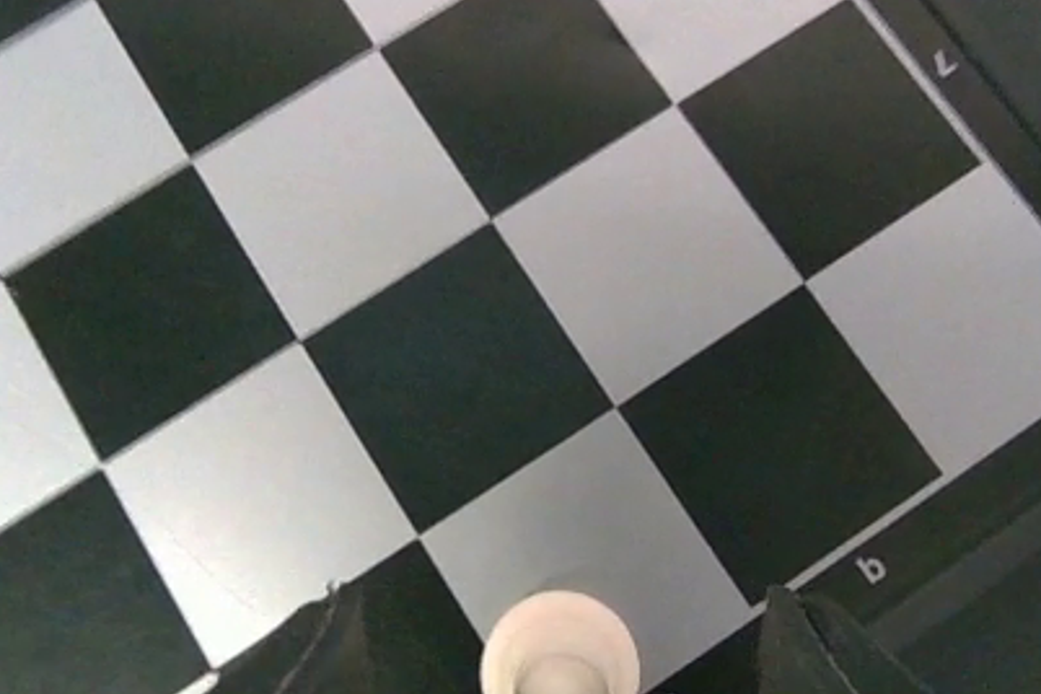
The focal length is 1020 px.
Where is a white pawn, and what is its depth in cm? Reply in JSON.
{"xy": [560, 659], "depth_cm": 12.6}
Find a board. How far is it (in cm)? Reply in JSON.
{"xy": [324, 128], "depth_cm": 14.8}
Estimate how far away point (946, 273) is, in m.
0.141
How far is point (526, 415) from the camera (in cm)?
13.8
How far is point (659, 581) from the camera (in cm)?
13.3
